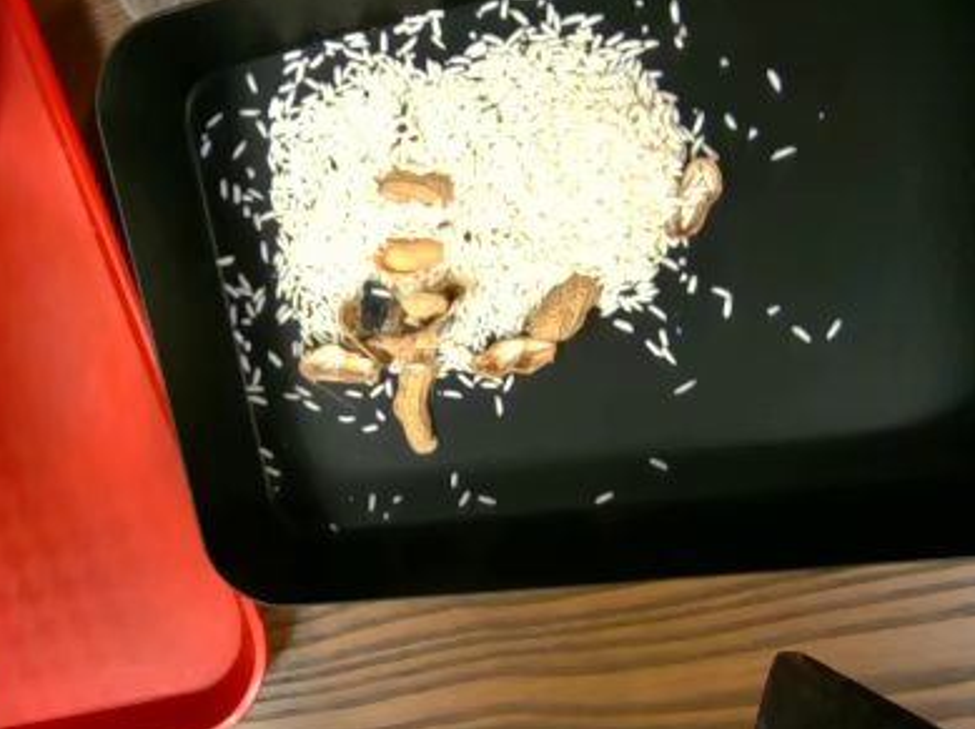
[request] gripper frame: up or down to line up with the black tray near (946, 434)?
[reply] down
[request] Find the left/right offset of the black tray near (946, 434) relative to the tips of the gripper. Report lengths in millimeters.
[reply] 174 millimeters right
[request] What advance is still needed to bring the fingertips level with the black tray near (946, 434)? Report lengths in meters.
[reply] ~0.15 meters
